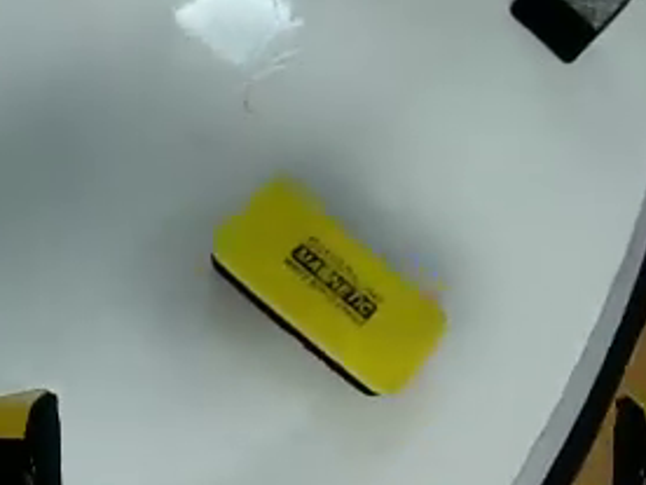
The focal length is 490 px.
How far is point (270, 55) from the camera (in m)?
0.299
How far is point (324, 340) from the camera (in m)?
0.207
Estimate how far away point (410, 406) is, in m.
0.226
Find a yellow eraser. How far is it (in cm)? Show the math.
Location: (321, 284)
Endpoints: (241, 213), (420, 366)
Span in the image = √((420 - 241)² + (366 - 213)²) = 235 px
True span ≈ 10.8 cm
Distance = focal length × true span / span in the image = 490 × 10.8 / 235 = 22.5 cm
